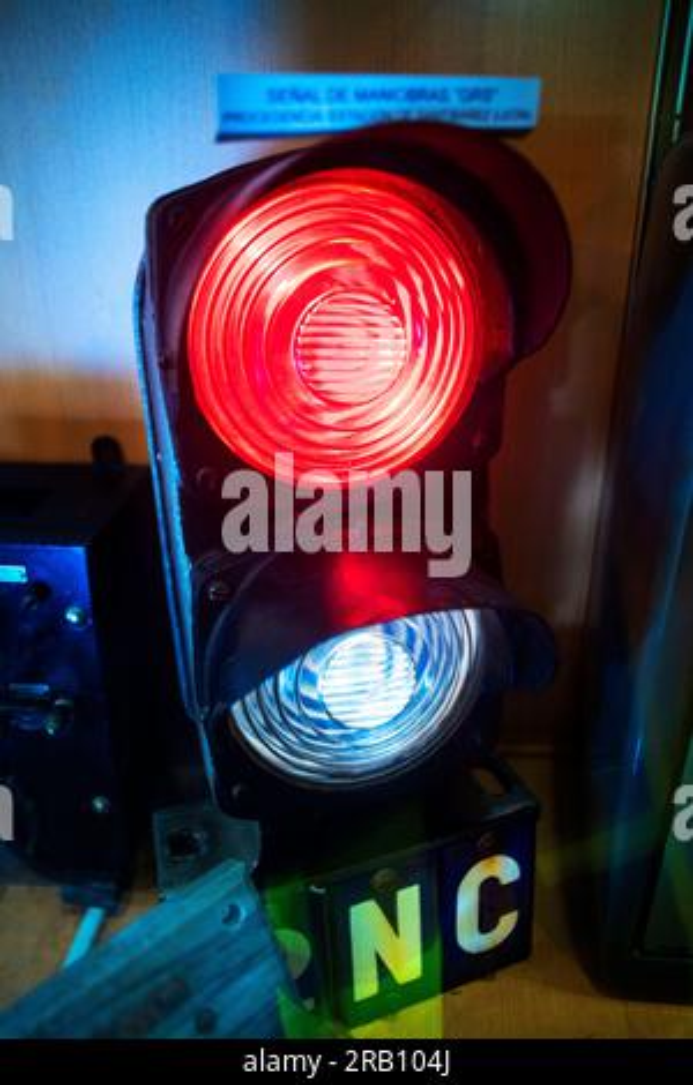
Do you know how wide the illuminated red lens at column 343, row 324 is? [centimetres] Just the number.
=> 15.6
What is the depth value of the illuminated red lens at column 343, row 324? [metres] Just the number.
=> 0.584
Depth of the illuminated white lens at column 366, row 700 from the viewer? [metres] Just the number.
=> 0.633
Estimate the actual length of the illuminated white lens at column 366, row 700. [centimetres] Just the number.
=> 14.5
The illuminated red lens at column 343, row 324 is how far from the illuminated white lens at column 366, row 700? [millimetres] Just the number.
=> 211
